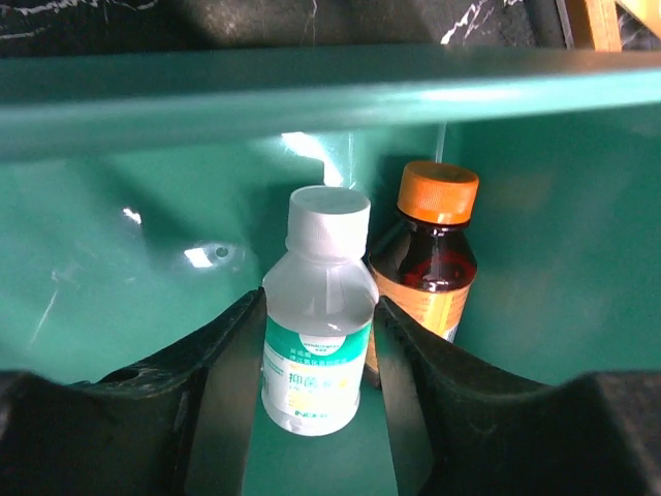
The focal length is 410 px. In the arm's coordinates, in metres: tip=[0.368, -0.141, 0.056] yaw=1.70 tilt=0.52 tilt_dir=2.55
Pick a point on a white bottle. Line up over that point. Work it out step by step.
White bottle: at (322, 293)
Spot straight below the gripper: (318, 302)
Offset right in the image: about -0.001 m
Offset up in the image: about 0.009 m
Image right, in the arm's axes = (cos(yaw), sin(yaw)) = (cos(1.70), sin(1.70)) = (-0.129, 0.992)
Image up, in the arm's axes = (-sin(yaw), cos(yaw)) = (-0.992, -0.129)
Move = offset right * image right + offset up * image up = -0.001 * (-0.129, 0.992) + 0.009 * (-0.992, -0.129) = (-0.009, -0.002) m
New position = tip + move = (0.368, -0.141) + (-0.009, -0.002) = (0.359, -0.143) m
Distance to move = sqrt((-0.009)^2 + (-0.002)^2) = 0.009 m
Already lined up (within 0.02 m)? 0.009 < 0.02, so yes
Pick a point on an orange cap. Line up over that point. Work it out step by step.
Orange cap: at (437, 191)
Spot straight below the gripper: (318, 302)
Offset right in the image: about 0.045 m
Offset up in the image: about 0.037 m
Image right, in the arm's axes = (cos(yaw), sin(yaw)) = (cos(1.70), sin(1.70)) = (-0.129, 0.992)
Image up, in the arm's axes = (-sin(yaw), cos(yaw)) = (-0.992, -0.129)
Move = offset right * image right + offset up * image up = 0.045 * (-0.129, 0.992) + 0.037 * (-0.992, -0.129) = (-0.043, 0.040) m
New position = tip + move = (0.368, -0.141) + (-0.043, 0.040) = (0.325, -0.101) m
Distance to move = sqrt((-0.043)^2 + 0.040^2) = 0.059 m
Already lined up (within 0.02 m)? 0.059 >= 0.02, so no
